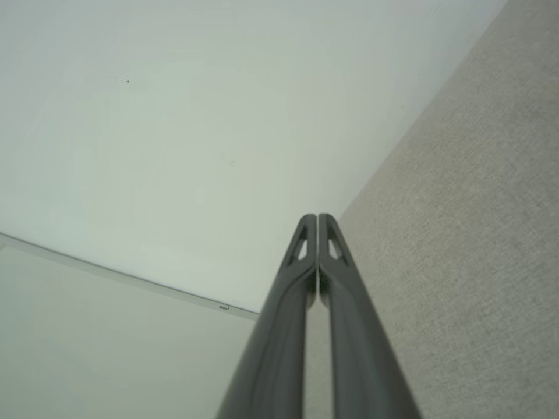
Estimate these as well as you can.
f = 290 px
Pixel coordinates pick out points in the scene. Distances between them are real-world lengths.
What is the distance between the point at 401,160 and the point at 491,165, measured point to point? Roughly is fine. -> 7 inches.
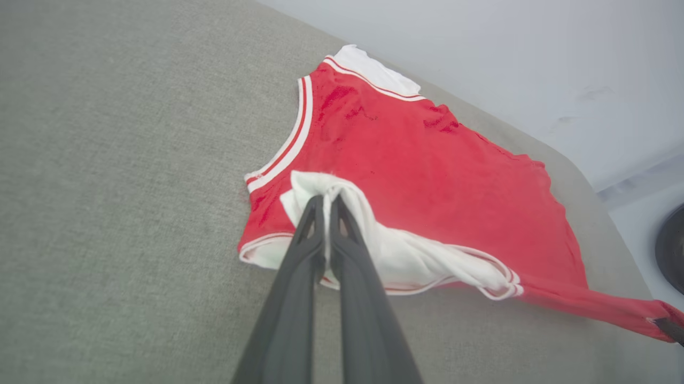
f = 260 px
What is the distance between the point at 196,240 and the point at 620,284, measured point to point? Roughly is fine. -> 23 inches.
